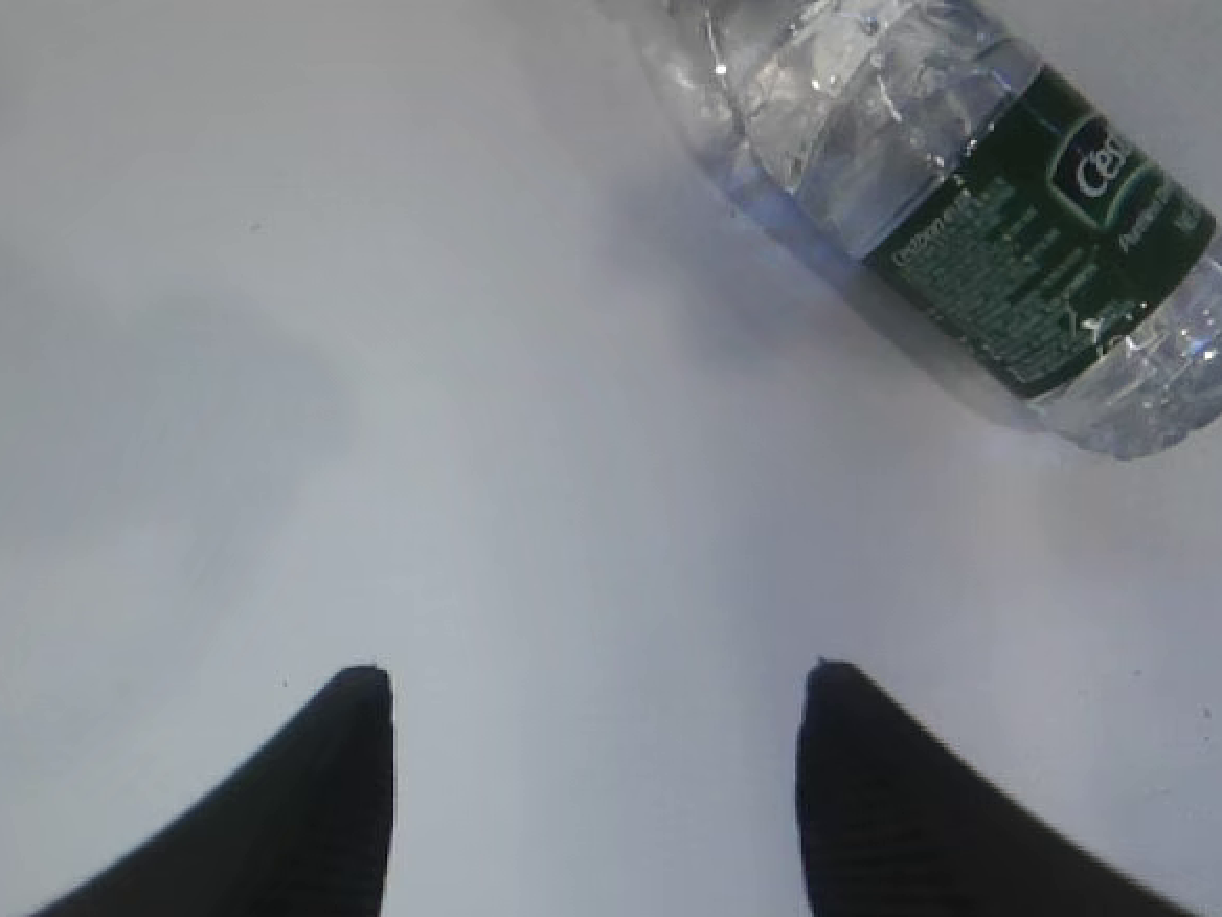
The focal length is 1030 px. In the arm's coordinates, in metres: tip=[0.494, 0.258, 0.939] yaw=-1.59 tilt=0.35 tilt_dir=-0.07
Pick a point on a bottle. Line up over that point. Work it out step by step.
Bottle: at (940, 155)
Spot straight below the gripper: (574, 572)
Offset right in the image: about 0.079 m
Offset up in the image: about 0.101 m
Image right, in the arm's axes = (cos(yaw), sin(yaw)) = (cos(-1.59), sin(-1.59)) = (-0.019, -1.000)
Image up, in the arm's axes = (-sin(yaw), cos(yaw)) = (1.000, -0.019)
Move = offset right * image right + offset up * image up = 0.079 * (-0.019, -1.000) + 0.101 * (1.000, -0.019) = (0.099, -0.081) m
Goal = tip + move = (0.494, 0.258) + (0.099, -0.081) = (0.593, 0.177) m
Length of the move = sqrt(0.099^2 + (-0.081)^2) = 0.128 m
Lined up already (within 0.02 m)? 0.128 >= 0.02, so no
